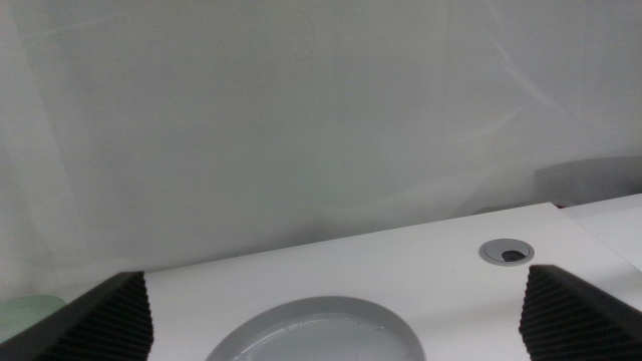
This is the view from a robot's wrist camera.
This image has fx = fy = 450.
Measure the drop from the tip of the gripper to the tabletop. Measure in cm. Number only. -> 20.1
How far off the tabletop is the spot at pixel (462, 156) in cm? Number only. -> 7.2
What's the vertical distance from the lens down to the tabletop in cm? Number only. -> 26.8
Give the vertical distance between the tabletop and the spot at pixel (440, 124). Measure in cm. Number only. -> 12.5
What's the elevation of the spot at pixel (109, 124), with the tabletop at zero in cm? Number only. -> 20.0
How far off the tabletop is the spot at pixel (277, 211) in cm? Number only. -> 4.6
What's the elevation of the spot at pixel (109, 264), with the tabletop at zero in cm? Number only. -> 1.8
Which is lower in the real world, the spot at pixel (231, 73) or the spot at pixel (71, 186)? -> spot at pixel (71, 186)
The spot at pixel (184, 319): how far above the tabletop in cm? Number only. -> 0.0
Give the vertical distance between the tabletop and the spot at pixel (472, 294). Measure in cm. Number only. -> 0.0
